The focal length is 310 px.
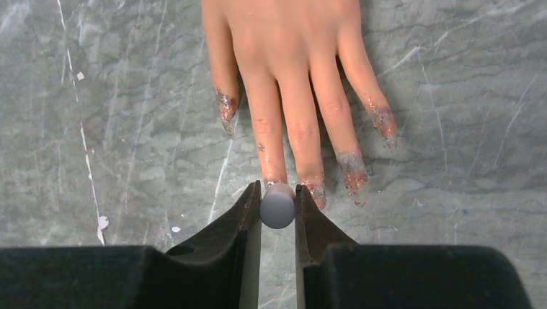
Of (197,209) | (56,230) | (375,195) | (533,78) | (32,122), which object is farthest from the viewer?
(56,230)

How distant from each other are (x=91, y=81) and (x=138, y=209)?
0.108m

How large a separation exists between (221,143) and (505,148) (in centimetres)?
16.9

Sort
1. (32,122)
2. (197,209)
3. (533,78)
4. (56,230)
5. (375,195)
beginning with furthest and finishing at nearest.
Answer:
(56,230) > (32,122) > (197,209) > (375,195) > (533,78)

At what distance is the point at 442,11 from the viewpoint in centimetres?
15.1

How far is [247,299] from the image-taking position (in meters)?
0.096

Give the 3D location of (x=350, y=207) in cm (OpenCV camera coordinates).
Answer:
(4.9, 3.3, 19.5)

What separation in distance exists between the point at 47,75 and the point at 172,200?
150 millimetres

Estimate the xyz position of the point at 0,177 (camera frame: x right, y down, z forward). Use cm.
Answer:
(-27.4, 2.3, 32.8)

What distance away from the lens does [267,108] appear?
17.3 centimetres

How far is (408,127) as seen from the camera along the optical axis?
0.558ft

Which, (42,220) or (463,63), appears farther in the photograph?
(42,220)

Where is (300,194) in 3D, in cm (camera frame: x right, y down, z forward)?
(1.1, 1.6, 12.5)

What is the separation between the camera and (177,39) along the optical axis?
21.2 cm

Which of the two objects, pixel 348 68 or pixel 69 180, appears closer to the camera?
pixel 348 68

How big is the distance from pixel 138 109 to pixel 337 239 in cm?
20.5

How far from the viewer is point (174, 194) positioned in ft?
0.811

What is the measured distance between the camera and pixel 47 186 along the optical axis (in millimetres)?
304

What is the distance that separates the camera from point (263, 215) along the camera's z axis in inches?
5.08

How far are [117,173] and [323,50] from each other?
0.200m

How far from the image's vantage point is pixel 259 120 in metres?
0.175

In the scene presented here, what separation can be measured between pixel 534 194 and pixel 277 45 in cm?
15.4

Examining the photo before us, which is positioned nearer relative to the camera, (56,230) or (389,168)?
(389,168)
